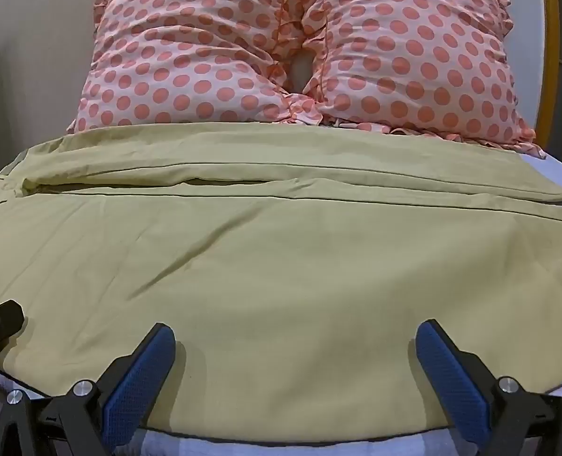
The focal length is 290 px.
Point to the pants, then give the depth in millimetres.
column 297, row 266, 154 millimetres
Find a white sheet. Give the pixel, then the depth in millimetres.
column 297, row 454, 73 millimetres
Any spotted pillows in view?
Yep
